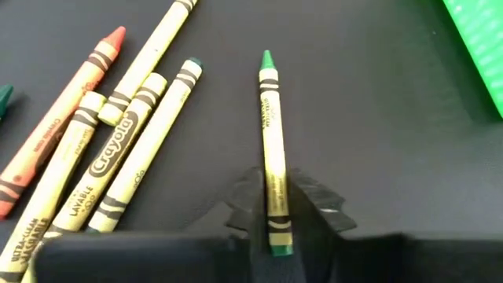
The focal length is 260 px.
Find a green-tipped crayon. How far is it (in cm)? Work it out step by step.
Pixel: (270, 118)
Edges: (265, 50), (282, 255)
Span in pixels = √((282 − 265)² + (255 − 50)²) = 206 px
True span ≈ 9.4 cm
Depth = focal length × true span / span in pixels = 260 × 9.4 / 206 = 11.9 cm
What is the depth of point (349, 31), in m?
0.143
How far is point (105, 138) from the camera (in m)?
0.107
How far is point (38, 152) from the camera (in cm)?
9.4
